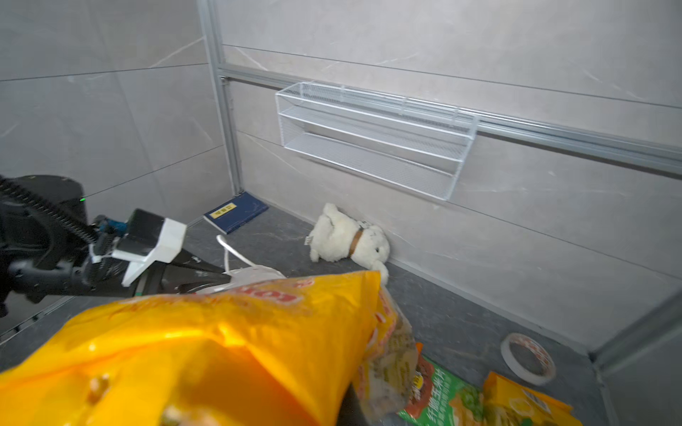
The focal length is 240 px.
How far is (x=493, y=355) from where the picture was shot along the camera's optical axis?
53.6 cm

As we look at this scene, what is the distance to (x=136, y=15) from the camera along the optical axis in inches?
23.04

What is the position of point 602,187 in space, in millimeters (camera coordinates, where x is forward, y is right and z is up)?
(439, 509, 44)

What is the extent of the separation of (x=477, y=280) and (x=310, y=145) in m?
0.572

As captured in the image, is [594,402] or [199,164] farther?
[199,164]

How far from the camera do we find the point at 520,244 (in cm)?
55.4

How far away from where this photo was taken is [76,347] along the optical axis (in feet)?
0.207

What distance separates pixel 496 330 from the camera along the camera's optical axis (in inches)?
22.98

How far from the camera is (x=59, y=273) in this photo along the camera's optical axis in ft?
0.841

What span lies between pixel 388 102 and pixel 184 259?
0.498 metres

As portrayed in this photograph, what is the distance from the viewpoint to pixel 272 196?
0.952 meters

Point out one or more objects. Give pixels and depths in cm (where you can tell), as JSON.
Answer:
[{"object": "tape roll", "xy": [528, 359], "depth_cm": 52.7}, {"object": "green packet", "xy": [439, 398], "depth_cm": 44.1}, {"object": "yellow snack packet", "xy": [221, 350]}]

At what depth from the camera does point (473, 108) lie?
18.93 inches

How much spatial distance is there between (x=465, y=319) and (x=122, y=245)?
2.283 ft

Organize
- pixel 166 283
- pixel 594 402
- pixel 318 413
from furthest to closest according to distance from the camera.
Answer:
pixel 594 402 > pixel 166 283 > pixel 318 413

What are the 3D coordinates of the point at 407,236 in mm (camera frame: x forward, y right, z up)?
(704, 240, -65)

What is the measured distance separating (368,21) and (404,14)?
0.076 m

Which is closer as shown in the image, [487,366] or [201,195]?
[487,366]
